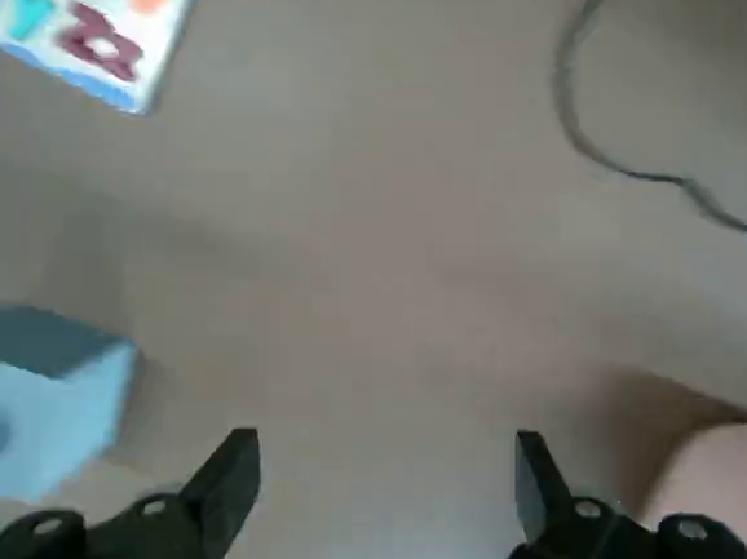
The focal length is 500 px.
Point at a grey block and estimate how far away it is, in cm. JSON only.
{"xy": [51, 396], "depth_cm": 31.1}
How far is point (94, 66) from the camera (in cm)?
34.2
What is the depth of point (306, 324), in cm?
37.8
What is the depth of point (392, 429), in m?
0.39
